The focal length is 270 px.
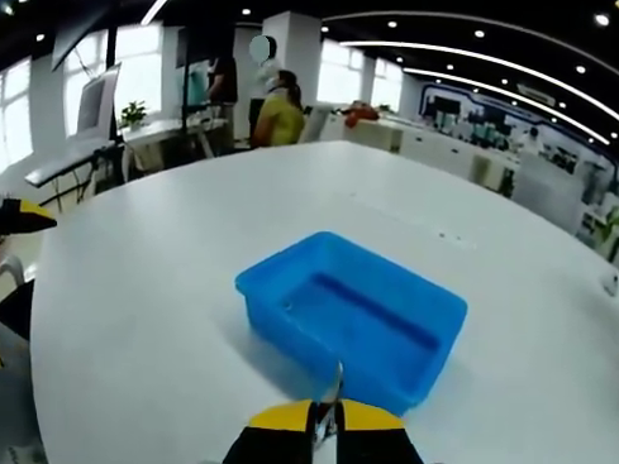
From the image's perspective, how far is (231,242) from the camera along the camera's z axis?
355 mm

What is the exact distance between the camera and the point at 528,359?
0.632 feet

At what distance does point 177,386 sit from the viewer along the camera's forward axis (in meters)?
0.166

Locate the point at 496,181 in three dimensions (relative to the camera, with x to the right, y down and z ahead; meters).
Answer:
(2.835, -0.891, 3.350)

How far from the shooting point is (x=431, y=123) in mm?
4633

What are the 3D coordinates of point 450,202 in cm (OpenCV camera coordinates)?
(33.2, -7.9, 57.6)

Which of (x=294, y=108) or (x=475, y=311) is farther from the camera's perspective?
(x=294, y=108)

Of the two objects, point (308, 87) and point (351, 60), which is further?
point (351, 60)

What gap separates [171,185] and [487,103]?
548.9 centimetres

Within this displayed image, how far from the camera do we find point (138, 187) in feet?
1.843

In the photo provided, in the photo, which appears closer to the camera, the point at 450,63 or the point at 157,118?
the point at 157,118

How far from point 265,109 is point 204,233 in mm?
1580

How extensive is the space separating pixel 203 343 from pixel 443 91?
597.0cm

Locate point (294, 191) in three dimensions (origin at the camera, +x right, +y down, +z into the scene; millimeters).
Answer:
(-30, -81, 530)

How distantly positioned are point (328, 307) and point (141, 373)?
0.187m

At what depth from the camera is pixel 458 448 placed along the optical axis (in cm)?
12.6

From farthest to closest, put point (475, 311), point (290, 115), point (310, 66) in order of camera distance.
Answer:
point (310, 66) > point (290, 115) > point (475, 311)

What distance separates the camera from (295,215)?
436mm

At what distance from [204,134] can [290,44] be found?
2.324 metres

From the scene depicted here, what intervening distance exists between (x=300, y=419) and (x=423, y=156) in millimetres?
2664

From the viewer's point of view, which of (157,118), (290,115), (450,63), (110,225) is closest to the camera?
(110,225)

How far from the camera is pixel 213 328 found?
224mm

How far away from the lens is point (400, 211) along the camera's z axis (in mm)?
488
